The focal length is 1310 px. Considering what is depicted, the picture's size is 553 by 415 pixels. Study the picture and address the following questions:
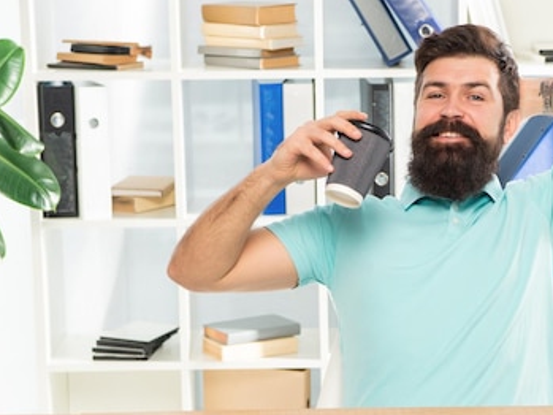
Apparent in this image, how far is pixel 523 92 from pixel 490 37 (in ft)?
0.49

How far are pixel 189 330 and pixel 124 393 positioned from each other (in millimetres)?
441

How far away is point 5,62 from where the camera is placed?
3206 millimetres

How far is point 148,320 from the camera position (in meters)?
4.12

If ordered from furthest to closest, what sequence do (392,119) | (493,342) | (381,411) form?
1. (392,119)
2. (493,342)
3. (381,411)

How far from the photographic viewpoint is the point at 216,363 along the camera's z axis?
3.69 m

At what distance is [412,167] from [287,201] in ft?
4.07

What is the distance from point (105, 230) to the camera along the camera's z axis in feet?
13.4

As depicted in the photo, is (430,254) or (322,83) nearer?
(430,254)

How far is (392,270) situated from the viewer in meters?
2.41

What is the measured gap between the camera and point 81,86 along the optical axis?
3.68 meters

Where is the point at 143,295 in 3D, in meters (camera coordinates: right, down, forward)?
(-0.42, 0.28, 4.13)

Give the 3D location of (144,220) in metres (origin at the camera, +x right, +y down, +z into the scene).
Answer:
(-0.37, 0.04, 3.68)

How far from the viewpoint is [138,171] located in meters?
4.06

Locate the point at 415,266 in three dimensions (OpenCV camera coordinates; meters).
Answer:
(0.26, 0.11, 2.41)

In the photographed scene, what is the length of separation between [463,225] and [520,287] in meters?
0.16

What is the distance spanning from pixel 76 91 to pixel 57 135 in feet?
0.44

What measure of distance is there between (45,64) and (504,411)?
2.24 m

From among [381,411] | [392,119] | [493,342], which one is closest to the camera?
[381,411]

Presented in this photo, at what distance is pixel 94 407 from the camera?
13.1ft

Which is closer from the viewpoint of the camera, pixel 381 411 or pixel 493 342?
pixel 381 411

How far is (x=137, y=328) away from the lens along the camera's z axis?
3.86 meters

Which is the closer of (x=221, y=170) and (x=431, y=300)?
(x=431, y=300)
